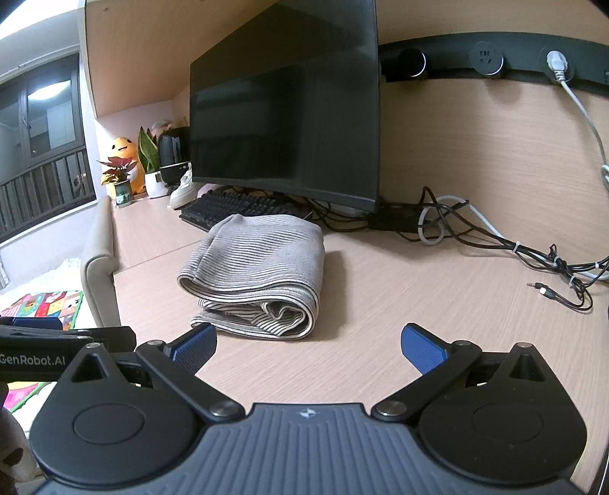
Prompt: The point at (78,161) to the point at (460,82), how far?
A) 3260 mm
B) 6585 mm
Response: A

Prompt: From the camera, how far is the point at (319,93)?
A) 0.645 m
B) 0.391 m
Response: B

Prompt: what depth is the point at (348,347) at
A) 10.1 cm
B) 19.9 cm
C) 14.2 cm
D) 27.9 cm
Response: D

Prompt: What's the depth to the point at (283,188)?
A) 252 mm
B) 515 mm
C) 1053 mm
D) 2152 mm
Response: B

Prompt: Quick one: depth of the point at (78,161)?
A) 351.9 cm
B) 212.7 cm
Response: B

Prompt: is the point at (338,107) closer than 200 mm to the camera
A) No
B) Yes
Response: A

